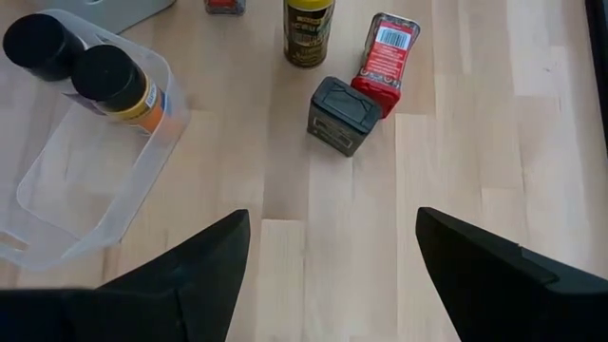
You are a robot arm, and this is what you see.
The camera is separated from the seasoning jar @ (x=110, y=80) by 224 millimetres.
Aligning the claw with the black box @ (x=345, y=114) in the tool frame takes 25 millimetres to the right and 8 millimetres up.
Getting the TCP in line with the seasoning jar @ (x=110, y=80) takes 151 millimetres to the left and 39 millimetres up.
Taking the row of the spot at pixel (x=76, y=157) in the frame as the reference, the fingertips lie below it.
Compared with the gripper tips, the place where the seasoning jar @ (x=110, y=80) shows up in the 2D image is higher.
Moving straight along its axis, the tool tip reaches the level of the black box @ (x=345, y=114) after 164 millimetres.
